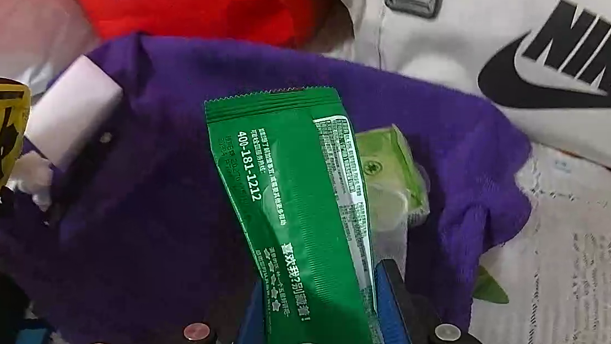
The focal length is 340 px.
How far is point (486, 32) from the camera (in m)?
0.158
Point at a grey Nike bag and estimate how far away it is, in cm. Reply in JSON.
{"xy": [536, 15], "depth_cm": 14.0}
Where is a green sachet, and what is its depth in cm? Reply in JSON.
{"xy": [299, 224], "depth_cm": 11.4}
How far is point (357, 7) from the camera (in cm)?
21.8
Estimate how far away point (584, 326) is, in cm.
13.6
